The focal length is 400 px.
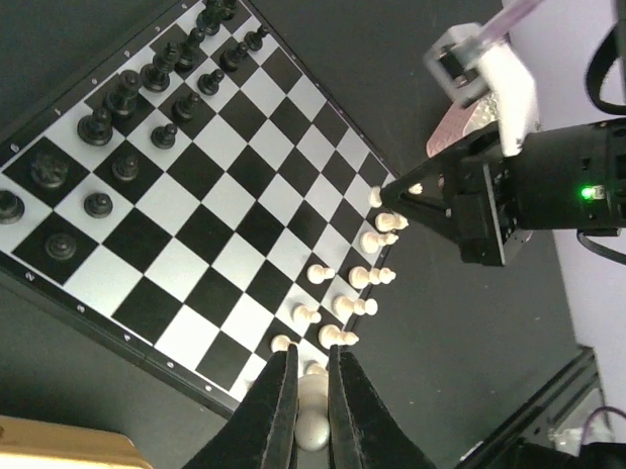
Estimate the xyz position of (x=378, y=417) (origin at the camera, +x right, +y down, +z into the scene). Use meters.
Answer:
(0.010, 0.029, 0.062)

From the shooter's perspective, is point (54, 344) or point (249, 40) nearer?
point (54, 344)

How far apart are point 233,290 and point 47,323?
0.374 feet

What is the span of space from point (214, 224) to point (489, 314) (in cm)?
39.0

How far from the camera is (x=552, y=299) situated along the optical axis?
0.621m

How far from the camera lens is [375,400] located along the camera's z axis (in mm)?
68

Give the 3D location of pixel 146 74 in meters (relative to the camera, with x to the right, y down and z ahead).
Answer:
(-0.112, -0.107, 0.263)

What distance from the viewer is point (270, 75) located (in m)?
0.332

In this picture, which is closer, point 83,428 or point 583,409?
point 83,428

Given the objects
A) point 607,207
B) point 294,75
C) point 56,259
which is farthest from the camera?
point 294,75

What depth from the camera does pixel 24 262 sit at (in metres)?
0.216

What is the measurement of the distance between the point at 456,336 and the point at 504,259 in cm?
27.9

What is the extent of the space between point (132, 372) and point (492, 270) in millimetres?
448

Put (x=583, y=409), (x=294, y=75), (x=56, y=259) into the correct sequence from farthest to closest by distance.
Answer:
(x=583, y=409) → (x=294, y=75) → (x=56, y=259)

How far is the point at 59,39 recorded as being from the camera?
9.99 inches

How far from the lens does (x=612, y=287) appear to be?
0.640m

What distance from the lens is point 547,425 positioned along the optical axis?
55.0 centimetres

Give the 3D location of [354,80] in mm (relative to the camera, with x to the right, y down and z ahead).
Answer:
(43, -162, 415)

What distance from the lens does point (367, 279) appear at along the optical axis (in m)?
0.347

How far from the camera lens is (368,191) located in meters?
0.383

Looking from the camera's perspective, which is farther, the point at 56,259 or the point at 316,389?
the point at 56,259

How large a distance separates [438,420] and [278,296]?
252 mm

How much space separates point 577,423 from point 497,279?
0.299 meters
